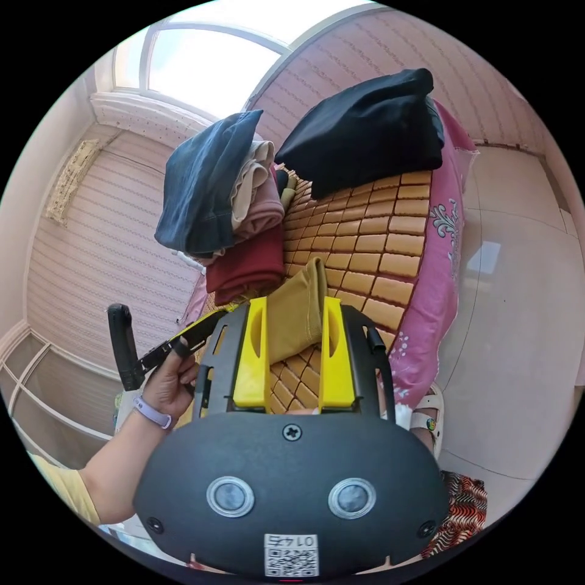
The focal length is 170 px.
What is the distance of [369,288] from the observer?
20.8cm

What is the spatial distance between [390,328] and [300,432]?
0.553ft

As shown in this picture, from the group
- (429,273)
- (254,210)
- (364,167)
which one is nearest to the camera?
(429,273)

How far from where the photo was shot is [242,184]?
0.299 metres

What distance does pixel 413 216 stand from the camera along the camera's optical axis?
18.1 centimetres

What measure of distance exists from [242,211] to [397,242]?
0.287 meters

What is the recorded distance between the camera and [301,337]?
0.264 meters

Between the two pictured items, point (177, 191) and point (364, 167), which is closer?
point (364, 167)

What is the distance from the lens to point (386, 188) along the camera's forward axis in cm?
22.5

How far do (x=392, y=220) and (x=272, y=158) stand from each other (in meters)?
0.304

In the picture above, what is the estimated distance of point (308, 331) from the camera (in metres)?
0.259

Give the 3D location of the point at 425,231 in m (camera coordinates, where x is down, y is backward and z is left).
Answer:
(-0.083, -0.165, -0.164)

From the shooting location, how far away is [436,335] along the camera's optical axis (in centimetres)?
17.8

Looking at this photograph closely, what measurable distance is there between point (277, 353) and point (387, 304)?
19.7 centimetres

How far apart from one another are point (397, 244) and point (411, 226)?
0.103 feet

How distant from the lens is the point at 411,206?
0.600ft

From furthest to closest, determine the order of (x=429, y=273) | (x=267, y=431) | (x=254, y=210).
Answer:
1. (x=254, y=210)
2. (x=429, y=273)
3. (x=267, y=431)

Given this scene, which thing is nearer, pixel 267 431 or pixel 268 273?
pixel 267 431

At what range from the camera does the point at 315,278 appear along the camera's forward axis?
0.269m

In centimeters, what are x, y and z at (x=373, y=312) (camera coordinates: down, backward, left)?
(1.8, -19.6, -9.8)

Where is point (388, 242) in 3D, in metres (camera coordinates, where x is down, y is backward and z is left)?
(-0.073, -0.201, -0.127)

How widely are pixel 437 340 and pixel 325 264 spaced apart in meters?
0.217

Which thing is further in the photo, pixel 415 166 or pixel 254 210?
pixel 254 210
